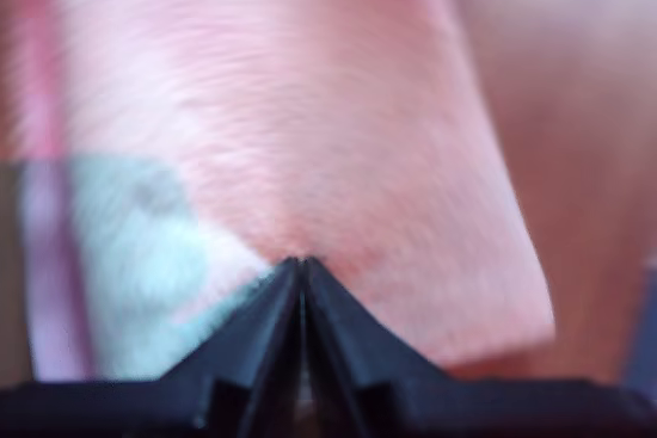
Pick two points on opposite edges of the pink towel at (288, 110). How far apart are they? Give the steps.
Real size ≈ 12.9 cm
Opposite edges: (20, 130), (480, 97)
Size in the image = √((480 - 20)² + (130 - 97)²) = 461 px
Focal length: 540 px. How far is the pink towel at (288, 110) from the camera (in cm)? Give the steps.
Distance from the camera = focal length · real size / size in the image = 540 · 12.9 / 461 = 15.1 cm
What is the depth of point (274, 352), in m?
0.09
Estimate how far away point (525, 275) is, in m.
0.15
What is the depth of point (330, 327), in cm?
9.5
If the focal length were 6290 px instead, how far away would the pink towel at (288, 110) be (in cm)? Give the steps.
Distance from the camera = focal length · real size / size in the image = 6290 · 12.9 / 461 = 176.0 cm
